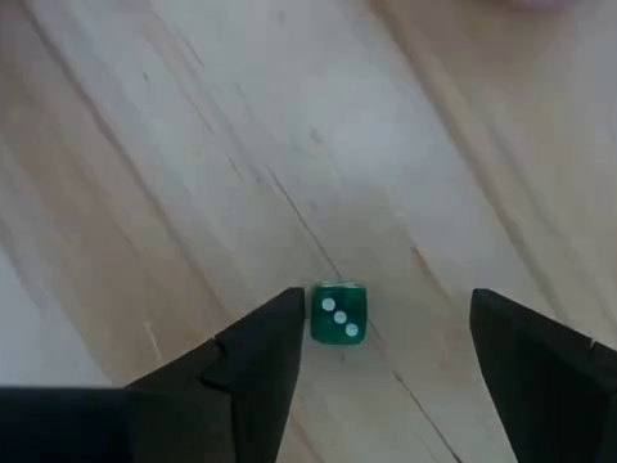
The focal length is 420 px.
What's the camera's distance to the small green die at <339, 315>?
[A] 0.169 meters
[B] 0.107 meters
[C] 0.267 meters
[B] 0.107 meters

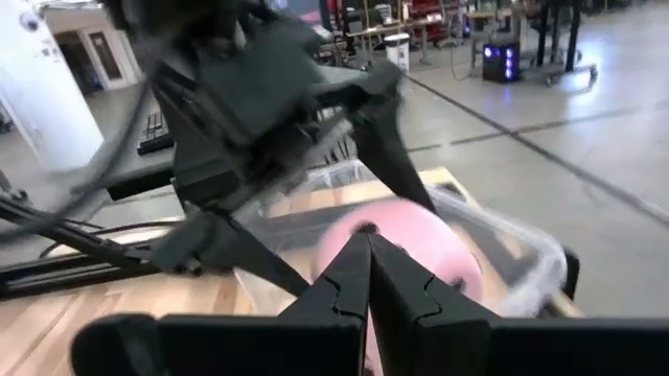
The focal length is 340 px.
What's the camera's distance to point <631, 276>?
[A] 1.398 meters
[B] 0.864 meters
[A] 1.398 meters

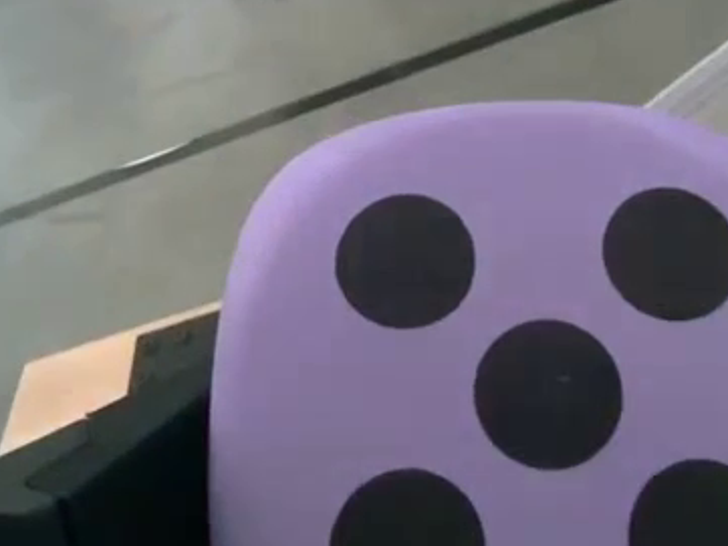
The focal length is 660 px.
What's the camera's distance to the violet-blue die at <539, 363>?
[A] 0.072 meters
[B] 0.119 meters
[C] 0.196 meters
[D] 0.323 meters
[A] 0.072 meters

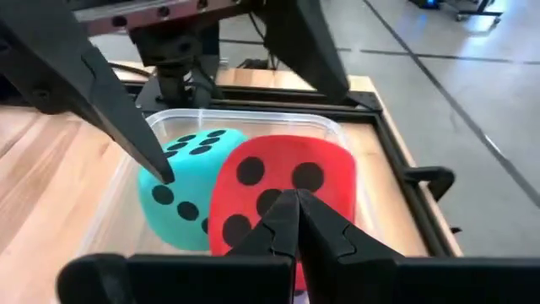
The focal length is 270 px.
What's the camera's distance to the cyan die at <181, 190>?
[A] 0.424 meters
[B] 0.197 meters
[B] 0.197 meters

